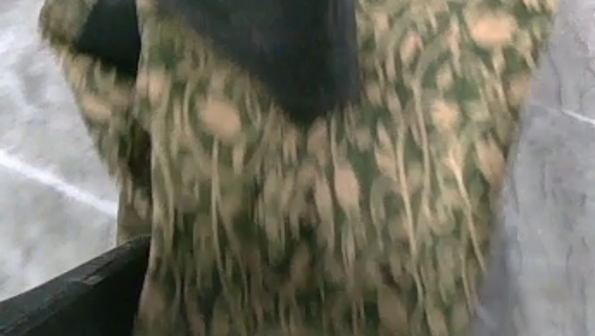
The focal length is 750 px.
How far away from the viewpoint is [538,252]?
0.20 metres

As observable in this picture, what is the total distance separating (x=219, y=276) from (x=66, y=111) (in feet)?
0.41

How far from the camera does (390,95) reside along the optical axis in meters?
0.12

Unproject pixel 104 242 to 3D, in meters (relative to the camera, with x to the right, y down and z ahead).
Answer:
(-0.052, 0.021, 0.219)

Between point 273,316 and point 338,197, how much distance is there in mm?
22

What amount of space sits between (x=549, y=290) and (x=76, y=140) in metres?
0.14

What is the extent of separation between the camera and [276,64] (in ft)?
0.37

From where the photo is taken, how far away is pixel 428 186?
0.377 ft

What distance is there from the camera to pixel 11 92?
0.23 m

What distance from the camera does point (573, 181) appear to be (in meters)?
0.20

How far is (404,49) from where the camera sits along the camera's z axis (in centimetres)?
11.8

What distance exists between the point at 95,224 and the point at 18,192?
0.98 inches

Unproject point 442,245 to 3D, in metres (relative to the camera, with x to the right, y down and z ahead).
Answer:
(0.023, 0.012, 0.115)

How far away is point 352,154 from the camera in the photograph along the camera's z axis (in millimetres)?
117

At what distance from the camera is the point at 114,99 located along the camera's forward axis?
0.474ft

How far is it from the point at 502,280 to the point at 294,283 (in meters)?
0.10

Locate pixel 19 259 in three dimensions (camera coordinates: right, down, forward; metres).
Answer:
(-0.076, 0.026, 0.222)
